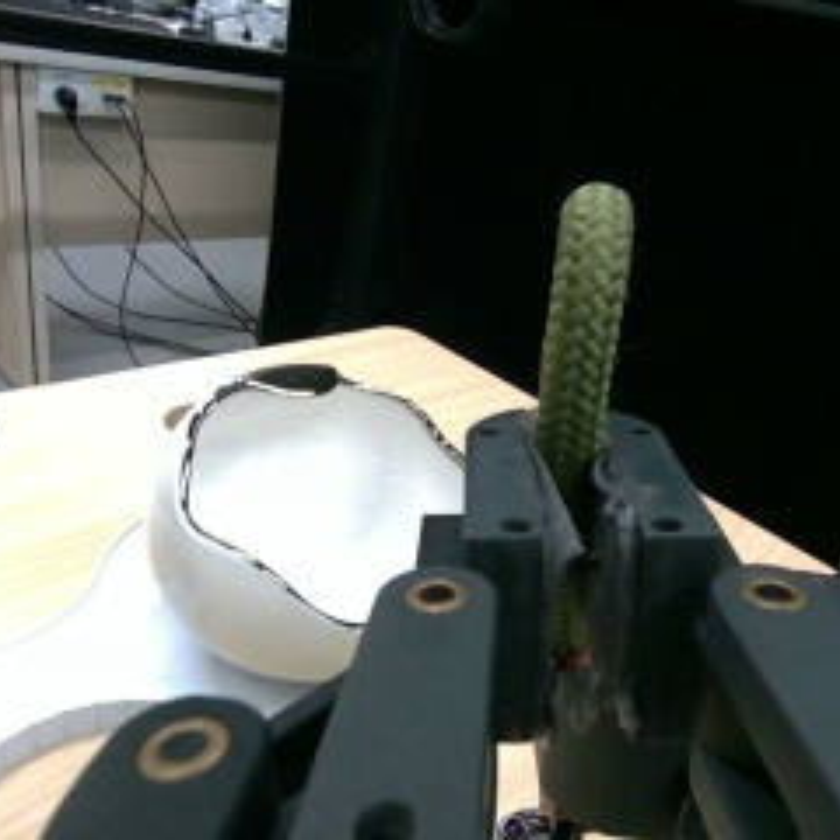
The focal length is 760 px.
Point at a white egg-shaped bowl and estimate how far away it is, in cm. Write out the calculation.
Position in the image: (309, 470)
Edges: (195, 635), (374, 389)
Apparent size = √((374 − 195)² + (635 − 389)²) = 304 px
True size ≈ 12.8 cm
Depth = focal length × true size ÷ apparent size = 760 × 12.8 ÷ 304 = 32.0 cm
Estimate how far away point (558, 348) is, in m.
0.095
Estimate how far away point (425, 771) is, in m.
0.051
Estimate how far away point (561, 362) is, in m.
0.096
